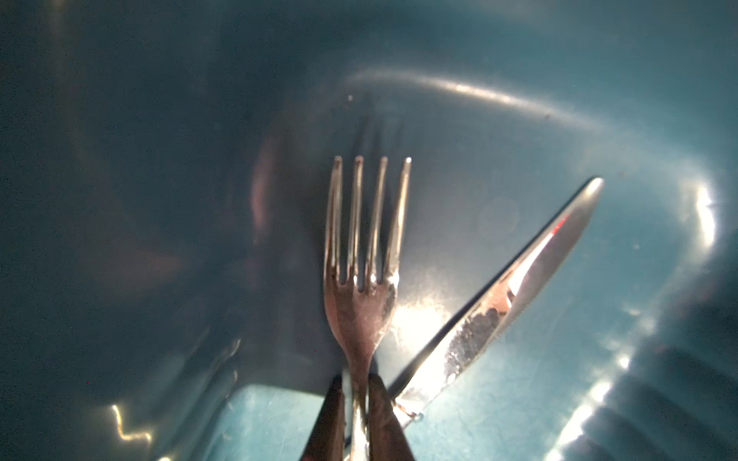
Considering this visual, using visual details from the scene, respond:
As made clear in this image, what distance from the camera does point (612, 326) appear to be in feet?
0.292

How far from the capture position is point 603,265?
0.080 meters

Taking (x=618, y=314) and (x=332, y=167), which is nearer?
(x=332, y=167)

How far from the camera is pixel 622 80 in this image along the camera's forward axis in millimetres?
62

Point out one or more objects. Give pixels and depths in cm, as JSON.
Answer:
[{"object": "fork", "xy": [361, 304], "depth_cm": 7.9}, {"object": "knife", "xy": [519, 287], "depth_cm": 8.1}]

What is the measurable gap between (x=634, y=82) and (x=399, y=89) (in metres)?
0.057

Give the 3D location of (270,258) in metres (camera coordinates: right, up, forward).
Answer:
(-0.025, -0.004, 0.073)

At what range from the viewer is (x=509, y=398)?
0.323 feet

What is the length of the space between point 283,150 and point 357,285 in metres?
0.040

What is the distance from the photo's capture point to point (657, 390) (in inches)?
3.44

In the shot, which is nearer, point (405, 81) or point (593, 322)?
point (405, 81)

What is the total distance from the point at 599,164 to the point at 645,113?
0.046 feet

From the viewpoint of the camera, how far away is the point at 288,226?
2.81 inches

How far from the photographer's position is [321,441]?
65 mm

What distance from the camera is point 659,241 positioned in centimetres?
8.0

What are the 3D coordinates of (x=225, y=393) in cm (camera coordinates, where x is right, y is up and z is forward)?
(-4.4, -4.7, 8.5)

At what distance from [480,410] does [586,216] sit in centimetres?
7.5
